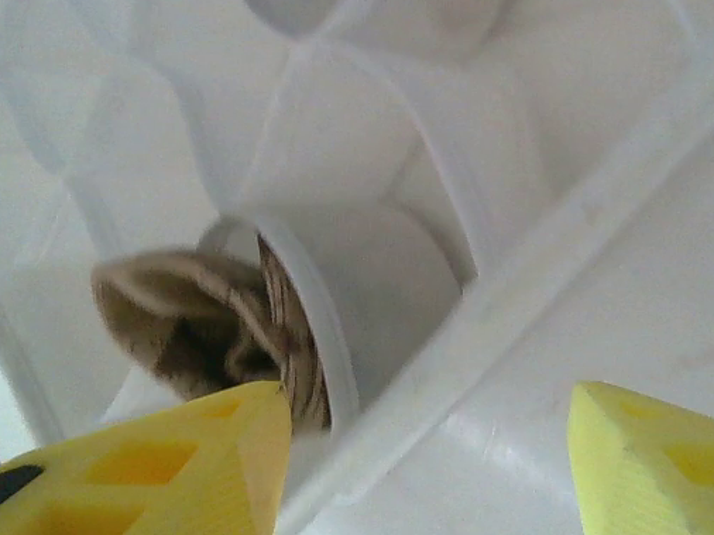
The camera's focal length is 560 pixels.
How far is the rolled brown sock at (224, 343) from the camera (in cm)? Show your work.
Physical span ~ 5.1 cm
Opposite edges: (140, 364), (307, 323)
Apparent span = sqrt((307 - 140)**2 + (364 - 323)**2) = 172 px
Depth = focal length * physical span / apparent span = 560 * 5.1 / 172 = 16.6 cm
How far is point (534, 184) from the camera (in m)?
0.21
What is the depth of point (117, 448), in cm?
7.0
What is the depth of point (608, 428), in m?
0.07
